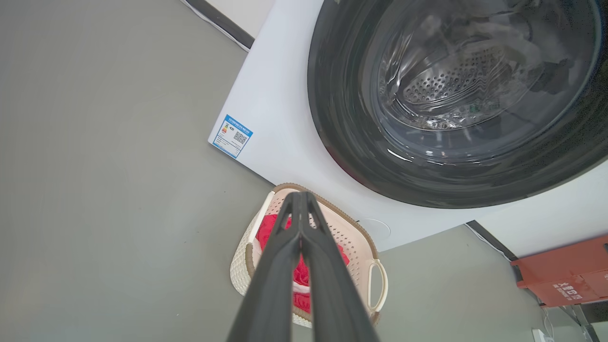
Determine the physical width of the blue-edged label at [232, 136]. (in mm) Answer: 72 millimetres
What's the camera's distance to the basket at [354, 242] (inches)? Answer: 22.7 inches
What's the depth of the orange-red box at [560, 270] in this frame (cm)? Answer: 137.2 centimetres
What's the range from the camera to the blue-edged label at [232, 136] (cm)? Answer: 58.6 centimetres
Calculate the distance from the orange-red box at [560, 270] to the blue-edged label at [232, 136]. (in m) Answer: 2.069 metres
